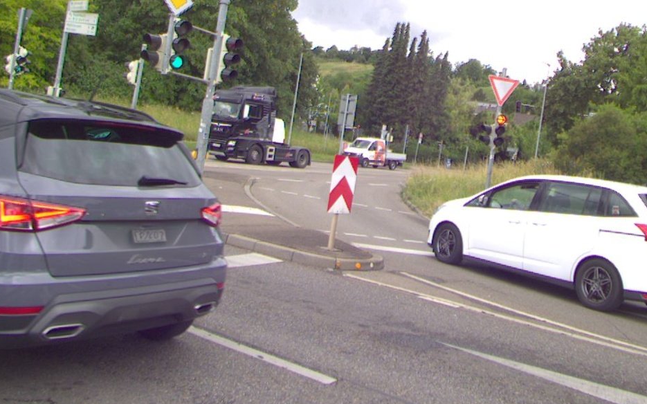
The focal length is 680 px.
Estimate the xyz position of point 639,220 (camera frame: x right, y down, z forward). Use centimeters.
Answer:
(394, 22, 825)

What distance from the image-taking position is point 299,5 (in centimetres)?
6397

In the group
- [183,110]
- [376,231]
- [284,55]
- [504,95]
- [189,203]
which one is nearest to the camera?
[189,203]

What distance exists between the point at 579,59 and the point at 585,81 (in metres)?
1.70

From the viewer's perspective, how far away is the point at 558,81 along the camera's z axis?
43.0 metres

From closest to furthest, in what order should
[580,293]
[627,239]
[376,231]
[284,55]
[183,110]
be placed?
[627,239] < [580,293] < [376,231] < [183,110] < [284,55]

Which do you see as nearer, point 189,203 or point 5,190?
point 5,190

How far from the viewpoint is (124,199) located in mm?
3505

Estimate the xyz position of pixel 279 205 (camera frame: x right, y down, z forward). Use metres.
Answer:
(-0.97, 0.06, 16.06)

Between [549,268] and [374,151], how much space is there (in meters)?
44.5

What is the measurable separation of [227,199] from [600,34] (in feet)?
150

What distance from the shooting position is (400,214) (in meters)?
19.6

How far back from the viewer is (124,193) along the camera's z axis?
3.51m

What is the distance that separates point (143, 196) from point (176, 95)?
55.0 meters

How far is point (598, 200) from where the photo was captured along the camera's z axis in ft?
33.0

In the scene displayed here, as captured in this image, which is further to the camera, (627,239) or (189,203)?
(627,239)

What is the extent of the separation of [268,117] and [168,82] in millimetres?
24000

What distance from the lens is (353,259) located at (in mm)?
8684

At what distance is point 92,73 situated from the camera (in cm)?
5295

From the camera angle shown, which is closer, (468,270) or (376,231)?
(468,270)

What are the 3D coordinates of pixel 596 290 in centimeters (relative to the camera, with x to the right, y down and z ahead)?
(347, 108, 848)

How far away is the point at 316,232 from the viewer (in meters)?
11.0

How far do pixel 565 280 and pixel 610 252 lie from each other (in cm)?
77
